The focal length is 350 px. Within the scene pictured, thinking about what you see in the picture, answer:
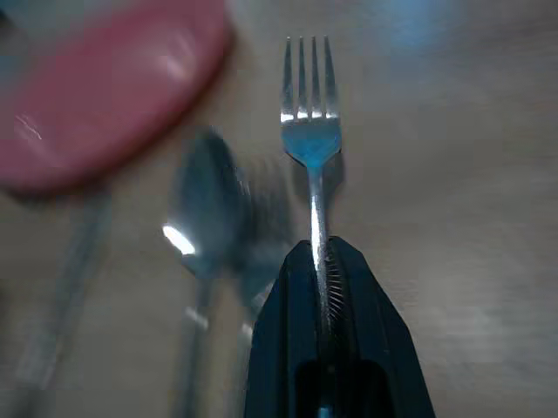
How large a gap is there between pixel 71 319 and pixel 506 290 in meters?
0.16

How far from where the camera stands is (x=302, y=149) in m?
0.12

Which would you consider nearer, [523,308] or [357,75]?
[523,308]

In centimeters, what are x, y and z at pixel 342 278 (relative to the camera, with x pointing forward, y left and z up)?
(8.4, -1.5, -1.7)

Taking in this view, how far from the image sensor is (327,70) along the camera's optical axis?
0.475 ft

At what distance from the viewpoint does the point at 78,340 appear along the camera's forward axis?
137mm

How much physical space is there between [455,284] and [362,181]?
0.159 ft

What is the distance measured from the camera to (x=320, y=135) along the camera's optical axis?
12.2 cm

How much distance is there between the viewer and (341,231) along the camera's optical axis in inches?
4.94

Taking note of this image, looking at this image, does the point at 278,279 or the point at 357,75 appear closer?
the point at 278,279

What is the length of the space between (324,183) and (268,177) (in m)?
0.02

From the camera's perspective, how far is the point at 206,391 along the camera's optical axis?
0.11m

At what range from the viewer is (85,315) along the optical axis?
142 millimetres

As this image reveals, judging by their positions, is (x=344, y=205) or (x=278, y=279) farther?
(x=344, y=205)

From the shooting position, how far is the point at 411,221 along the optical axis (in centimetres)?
11.8

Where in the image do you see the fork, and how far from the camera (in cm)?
[310, 139], 12.2 cm

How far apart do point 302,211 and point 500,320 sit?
70 mm

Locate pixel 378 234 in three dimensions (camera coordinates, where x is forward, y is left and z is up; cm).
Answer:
(12.0, -3.4, -0.9)
